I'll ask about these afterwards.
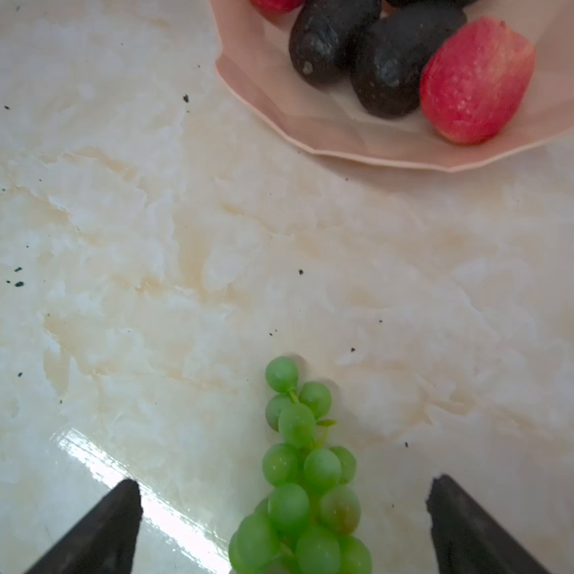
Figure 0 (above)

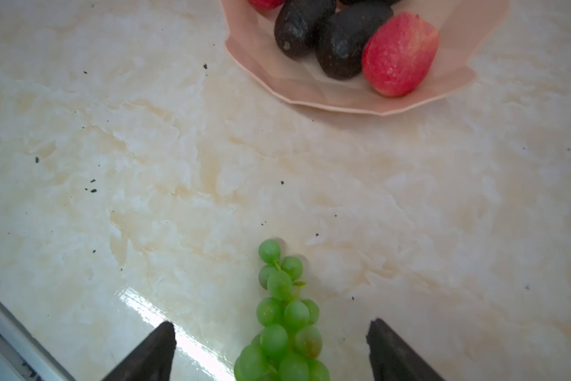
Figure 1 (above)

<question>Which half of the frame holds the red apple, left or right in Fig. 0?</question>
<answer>Right</answer>
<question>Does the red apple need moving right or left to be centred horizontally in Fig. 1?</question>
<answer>Left</answer>
